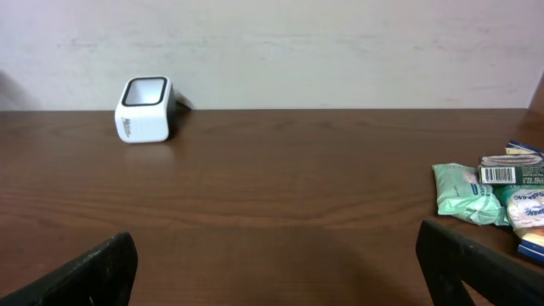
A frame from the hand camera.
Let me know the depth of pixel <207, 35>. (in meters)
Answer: 0.510
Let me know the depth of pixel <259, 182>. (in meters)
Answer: 0.396
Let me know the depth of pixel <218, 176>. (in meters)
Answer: 0.409
